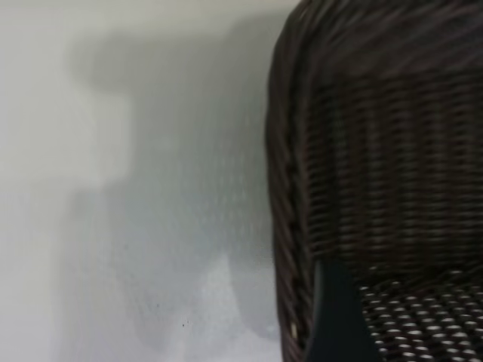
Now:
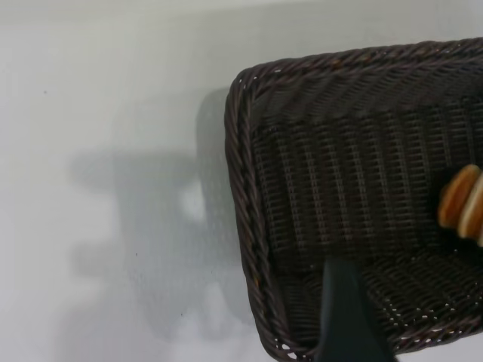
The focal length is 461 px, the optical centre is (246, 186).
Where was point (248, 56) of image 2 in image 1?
out of view
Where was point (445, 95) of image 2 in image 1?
out of view
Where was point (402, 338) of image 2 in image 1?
out of view
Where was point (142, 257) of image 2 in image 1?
[131, 250]
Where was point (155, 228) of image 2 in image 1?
[151, 212]
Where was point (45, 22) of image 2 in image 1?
out of view
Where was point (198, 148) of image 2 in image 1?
[218, 105]
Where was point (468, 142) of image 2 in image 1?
out of view
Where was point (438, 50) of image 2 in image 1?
out of view
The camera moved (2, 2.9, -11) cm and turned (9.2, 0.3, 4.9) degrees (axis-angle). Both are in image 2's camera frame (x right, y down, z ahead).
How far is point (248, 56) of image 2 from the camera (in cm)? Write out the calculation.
Same point in image 1: out of view, so can't triangulate
Depth ≈ 39.2 cm
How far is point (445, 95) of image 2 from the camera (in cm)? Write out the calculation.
Same point in image 1: out of view, so can't triangulate
Depth ≈ 39.5 cm
